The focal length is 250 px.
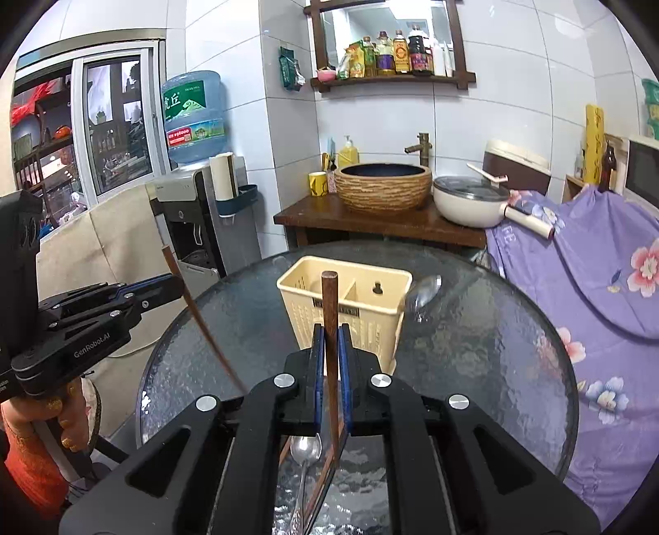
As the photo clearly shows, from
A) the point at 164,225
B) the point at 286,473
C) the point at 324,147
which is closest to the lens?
the point at 286,473

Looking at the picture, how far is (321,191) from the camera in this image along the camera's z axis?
117.7cm

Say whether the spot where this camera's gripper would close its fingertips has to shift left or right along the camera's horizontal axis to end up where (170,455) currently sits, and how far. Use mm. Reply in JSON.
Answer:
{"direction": "left", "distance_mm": 41}

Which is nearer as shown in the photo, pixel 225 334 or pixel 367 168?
pixel 225 334

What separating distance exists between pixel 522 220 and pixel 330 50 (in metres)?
1.154

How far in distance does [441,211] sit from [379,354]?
0.667 m

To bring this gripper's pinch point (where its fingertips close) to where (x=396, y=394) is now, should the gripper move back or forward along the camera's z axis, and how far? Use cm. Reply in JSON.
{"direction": "back", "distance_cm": 6.2}

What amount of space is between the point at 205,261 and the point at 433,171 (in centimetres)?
112.4

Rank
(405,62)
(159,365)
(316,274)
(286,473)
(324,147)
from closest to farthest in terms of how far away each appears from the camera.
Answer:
1. (286,473)
2. (316,274)
3. (159,365)
4. (405,62)
5. (324,147)

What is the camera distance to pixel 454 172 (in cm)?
102.3

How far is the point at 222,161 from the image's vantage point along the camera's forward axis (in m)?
0.782

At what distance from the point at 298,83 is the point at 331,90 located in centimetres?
25.7

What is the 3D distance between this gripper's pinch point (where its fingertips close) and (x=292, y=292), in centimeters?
15.6

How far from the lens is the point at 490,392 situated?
0.276 m

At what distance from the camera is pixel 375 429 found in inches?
2.44

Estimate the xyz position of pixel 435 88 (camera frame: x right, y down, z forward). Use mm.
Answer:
(473, -792, 856)

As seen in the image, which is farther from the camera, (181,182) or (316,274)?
(181,182)

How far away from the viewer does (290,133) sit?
998 millimetres

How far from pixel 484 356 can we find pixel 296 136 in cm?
109.3

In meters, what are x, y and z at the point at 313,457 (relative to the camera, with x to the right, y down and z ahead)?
(-0.019, 0.224, 0.234)

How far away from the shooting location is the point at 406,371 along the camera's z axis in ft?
1.107

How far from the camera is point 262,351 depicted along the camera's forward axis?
399mm

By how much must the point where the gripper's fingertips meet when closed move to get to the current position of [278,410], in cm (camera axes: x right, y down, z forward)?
(-1.6, 0.6, -6.5)

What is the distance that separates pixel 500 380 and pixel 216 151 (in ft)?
3.723

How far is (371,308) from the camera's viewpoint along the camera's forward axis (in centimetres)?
24.0

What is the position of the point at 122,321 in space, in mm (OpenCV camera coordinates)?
(-113, 31, 103)

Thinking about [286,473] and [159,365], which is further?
[159,365]
